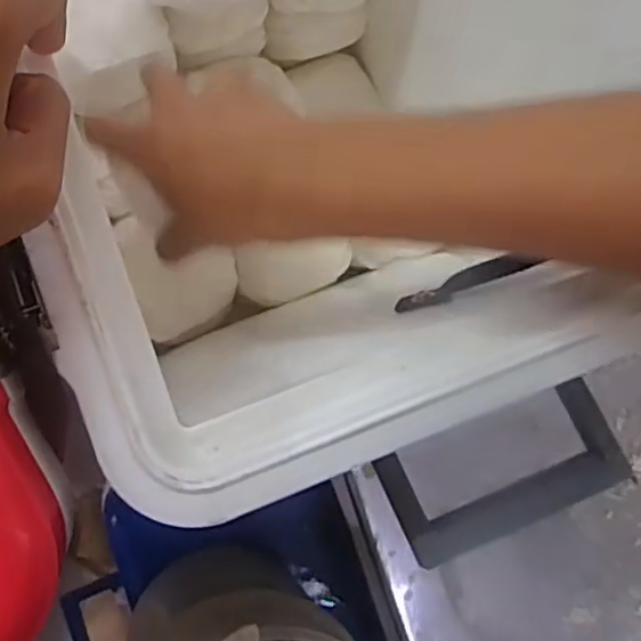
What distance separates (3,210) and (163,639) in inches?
17.81

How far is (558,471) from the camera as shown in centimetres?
33.7

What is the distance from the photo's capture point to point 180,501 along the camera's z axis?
22.1 centimetres

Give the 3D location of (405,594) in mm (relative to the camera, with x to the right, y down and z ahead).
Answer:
(49, 184, 510)

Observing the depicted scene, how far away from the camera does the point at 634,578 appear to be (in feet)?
1.853

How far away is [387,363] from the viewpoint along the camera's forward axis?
26.5 centimetres

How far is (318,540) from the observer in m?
0.621

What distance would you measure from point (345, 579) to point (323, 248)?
0.997 ft

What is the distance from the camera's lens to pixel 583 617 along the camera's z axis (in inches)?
21.70

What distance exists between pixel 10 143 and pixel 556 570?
19.72 inches

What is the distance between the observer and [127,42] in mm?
385

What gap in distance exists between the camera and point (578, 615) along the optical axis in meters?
0.551

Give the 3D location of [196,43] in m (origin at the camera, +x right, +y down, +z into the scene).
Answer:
(-0.083, -0.184, 0.429)

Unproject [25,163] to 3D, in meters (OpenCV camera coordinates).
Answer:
(-0.077, -0.041, 0.163)

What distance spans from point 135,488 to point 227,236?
0.371 ft

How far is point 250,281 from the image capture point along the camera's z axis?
47.9cm
